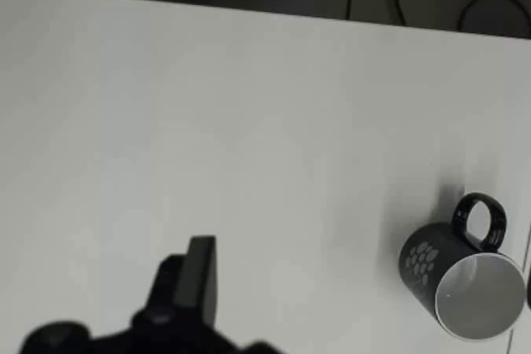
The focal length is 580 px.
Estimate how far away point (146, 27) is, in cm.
52.6
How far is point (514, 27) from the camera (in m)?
1.329
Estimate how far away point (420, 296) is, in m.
0.541
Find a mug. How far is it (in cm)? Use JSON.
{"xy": [465, 281], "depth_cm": 59.3}
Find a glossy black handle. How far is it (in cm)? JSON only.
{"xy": [489, 244], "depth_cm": 51.8}
